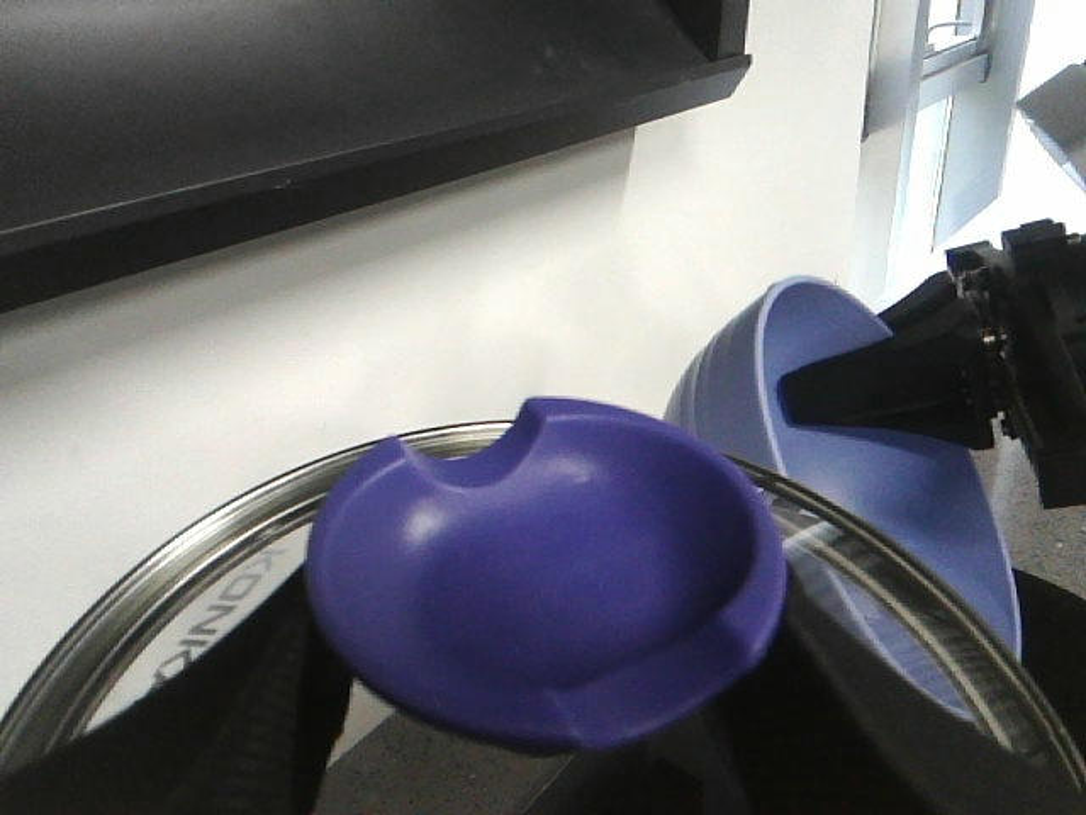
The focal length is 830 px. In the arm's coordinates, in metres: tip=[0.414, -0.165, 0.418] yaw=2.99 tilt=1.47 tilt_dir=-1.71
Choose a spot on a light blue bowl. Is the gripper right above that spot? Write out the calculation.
Light blue bowl: pixel (913, 484)
Where the gripper would land: (541, 611)
Offset right in the picture ≈ 0.130 m
Offset up in the picture ≈ 0.173 m
Picture right, in the arm's axes = (cos(yaw), sin(yaw)) = (cos(2.99), sin(2.99)) = (-0.989, 0.151)
Picture up, in the arm's axes = (-sin(yaw), cos(yaw)) = (-0.151, -0.989)
Move = offset right * picture right + offset up * picture up = 0.130 * (-0.989, 0.151) + 0.173 * (-0.151, -0.989) = (-0.155, -0.151) m
Target = tip + move = (0.414, -0.165) + (-0.155, -0.151) = (0.259, -0.316) m
Distance to move = sqrt((-0.155)^2 + (-0.151)^2) = 0.216 m
Lined up (within 0.02 m)? 0.216 >= 0.02, so no
